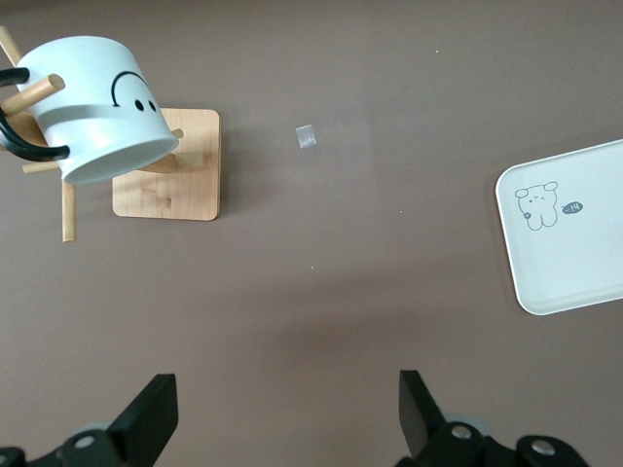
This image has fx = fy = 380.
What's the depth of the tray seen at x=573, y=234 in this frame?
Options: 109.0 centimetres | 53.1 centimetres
53.1 centimetres
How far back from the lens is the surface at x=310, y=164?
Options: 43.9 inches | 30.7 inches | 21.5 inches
21.5 inches
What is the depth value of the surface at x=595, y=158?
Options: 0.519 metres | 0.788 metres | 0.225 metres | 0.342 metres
0.519 metres
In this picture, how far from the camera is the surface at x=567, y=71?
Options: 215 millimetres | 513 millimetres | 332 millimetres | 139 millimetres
513 millimetres
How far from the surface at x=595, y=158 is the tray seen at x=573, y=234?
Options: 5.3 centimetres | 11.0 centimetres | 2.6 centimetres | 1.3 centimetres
11.0 centimetres
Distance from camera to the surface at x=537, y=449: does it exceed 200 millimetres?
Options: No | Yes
No
